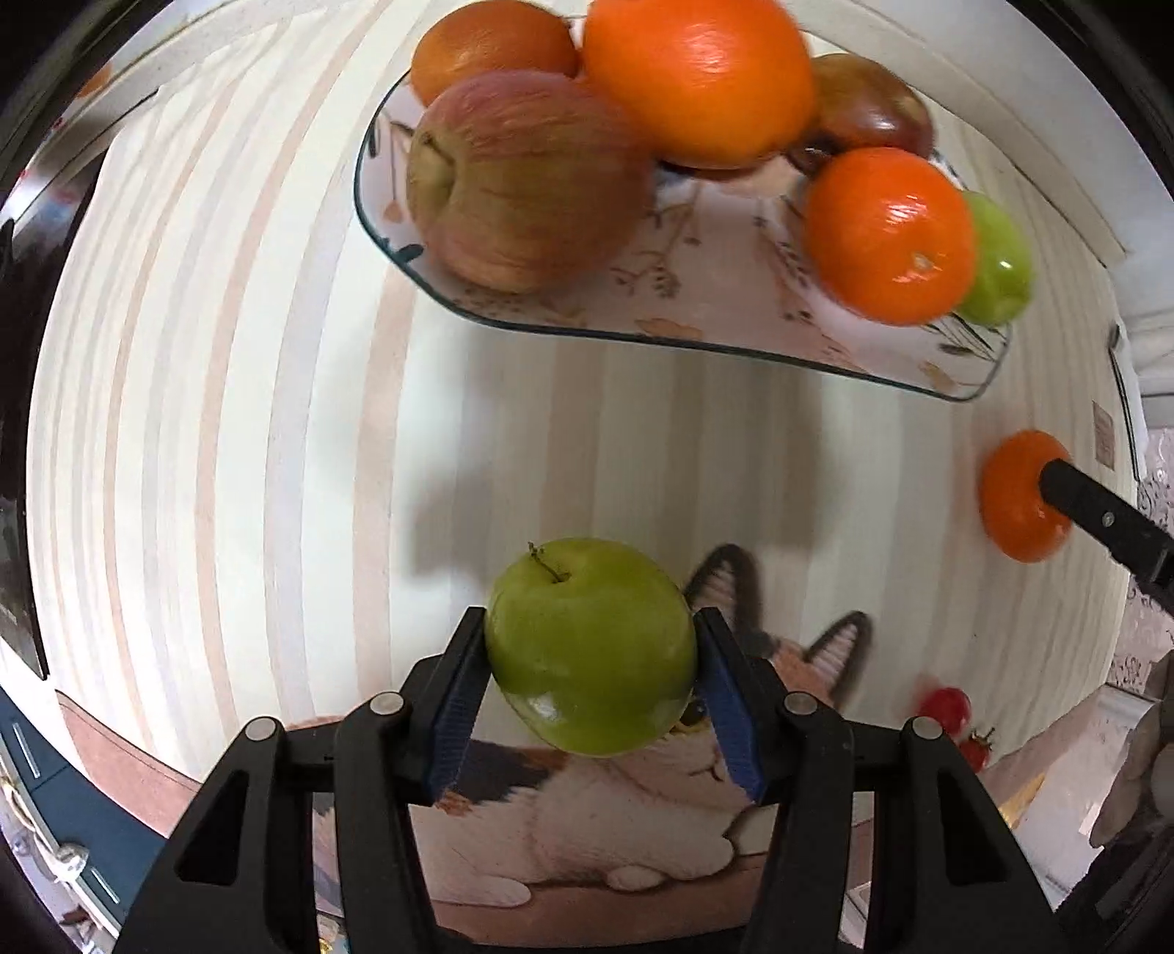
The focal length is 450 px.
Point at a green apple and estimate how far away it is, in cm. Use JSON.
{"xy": [591, 646], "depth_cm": 8.7}
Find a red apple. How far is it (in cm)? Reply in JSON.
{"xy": [525, 180], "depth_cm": 7.5}
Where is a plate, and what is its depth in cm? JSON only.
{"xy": [734, 323], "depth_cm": 12.6}
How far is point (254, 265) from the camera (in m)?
0.12
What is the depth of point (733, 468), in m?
0.14
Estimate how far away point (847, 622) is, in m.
0.15
